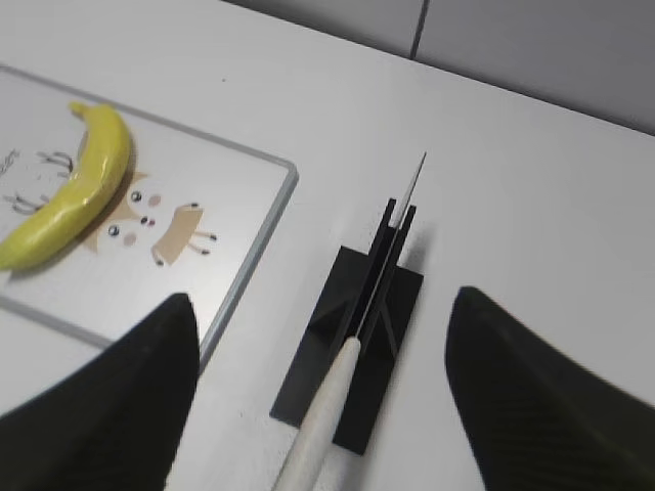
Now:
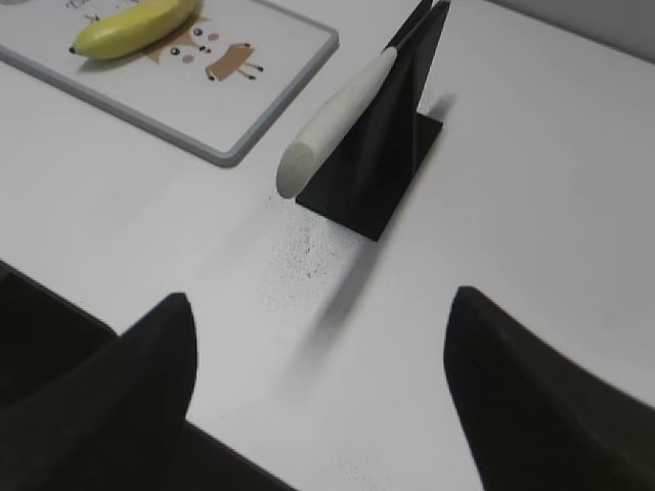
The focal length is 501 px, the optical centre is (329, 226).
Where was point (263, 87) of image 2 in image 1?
[219, 263]
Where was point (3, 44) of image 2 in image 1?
out of view
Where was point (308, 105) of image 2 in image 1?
[272, 275]
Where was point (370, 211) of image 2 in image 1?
[354, 420]
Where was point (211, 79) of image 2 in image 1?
[159, 264]
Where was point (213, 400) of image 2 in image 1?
out of view
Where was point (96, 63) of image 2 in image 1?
[27, 269]
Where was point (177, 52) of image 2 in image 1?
[116, 232]
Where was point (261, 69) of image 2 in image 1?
[214, 237]
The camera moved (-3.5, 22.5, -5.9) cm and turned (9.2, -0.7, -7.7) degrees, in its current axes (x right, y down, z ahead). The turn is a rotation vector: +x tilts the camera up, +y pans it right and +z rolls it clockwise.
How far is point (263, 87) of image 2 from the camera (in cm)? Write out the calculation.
Match in image 1: (219, 263)
Lens distortion: small
Without the rotation = (219, 263) rotated by (-9.2, 0.7, 7.7) degrees = (213, 330)
Parallax in y = 330 - 87 = 243 px
Pixels from centre = 330 - 226 = 104 px
Depth = (focal length · move down - pixels from centre · move ahead) / parallax = (501 · 22.5 - 104 · (-5.9)) / 243 = (11272.5 - (-613.6)) / 243 = 11886.1 / 243 = 48.9 cm
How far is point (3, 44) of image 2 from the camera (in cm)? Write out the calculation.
Match in image 1: out of view, so can't triangulate
Estimated depth ≈ 48.9 cm
